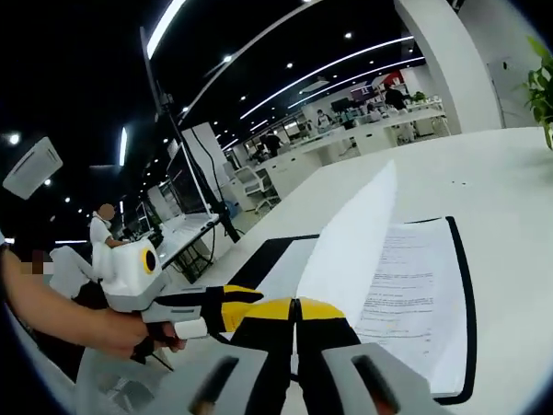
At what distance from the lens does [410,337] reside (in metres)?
0.135

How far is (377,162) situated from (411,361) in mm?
809

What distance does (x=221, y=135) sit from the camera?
527.4cm

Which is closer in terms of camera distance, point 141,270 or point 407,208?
point 141,270

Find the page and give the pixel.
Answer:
[357, 239]

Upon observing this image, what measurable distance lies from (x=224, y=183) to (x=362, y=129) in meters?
2.869

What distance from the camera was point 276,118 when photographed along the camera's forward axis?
5605 millimetres

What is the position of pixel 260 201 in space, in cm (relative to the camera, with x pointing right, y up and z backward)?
(-28.8, 11.9, -356.9)

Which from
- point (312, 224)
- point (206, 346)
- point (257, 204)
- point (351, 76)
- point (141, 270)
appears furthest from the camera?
point (351, 76)

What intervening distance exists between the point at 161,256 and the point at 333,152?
3.479 m

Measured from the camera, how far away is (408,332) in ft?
0.463

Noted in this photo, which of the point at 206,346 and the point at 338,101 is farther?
the point at 338,101

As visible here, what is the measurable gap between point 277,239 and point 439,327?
46.0 cm

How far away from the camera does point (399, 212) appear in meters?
0.369

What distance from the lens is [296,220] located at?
608mm

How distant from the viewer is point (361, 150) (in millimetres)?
2170

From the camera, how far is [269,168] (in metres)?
2.993

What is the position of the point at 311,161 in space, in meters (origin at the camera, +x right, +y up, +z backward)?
(0.505, 0.677, -2.756)
